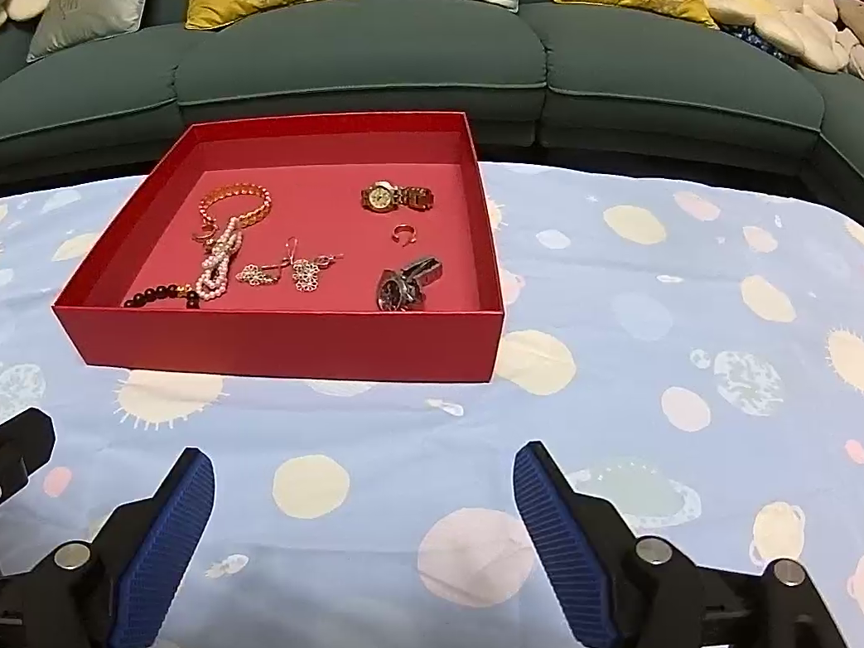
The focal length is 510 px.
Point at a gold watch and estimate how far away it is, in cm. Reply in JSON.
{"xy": [394, 196], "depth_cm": 36.8}
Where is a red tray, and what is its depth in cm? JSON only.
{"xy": [277, 343], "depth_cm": 24.4}
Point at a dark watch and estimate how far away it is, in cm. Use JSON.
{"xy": [405, 284], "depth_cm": 28.2}
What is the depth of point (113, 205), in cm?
42.2
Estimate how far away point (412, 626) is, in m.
0.169
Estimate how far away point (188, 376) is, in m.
0.268
